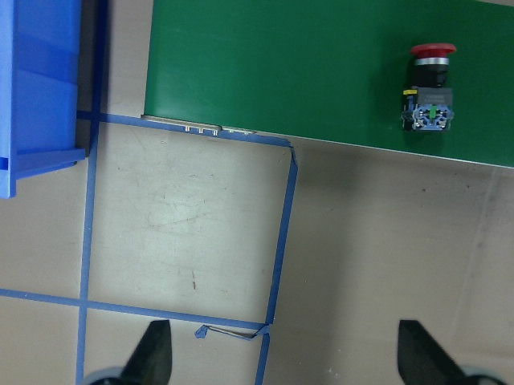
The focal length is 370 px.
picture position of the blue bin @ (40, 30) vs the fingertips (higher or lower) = Higher.
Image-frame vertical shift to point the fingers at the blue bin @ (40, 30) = Up.
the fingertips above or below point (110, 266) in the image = Below.
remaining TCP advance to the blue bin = 20.2 cm.
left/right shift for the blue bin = Left 21.5 cm.
